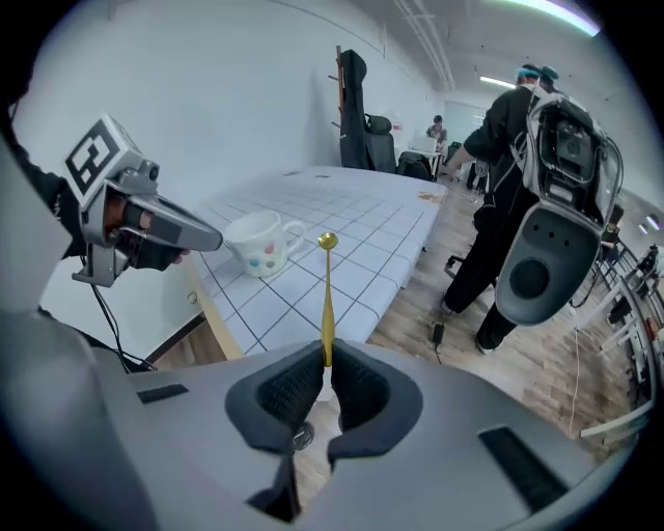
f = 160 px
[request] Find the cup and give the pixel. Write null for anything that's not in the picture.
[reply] (257, 244)
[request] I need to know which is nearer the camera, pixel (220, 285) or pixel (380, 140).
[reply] Pixel (220, 285).
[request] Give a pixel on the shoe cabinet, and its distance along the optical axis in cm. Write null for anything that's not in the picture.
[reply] null
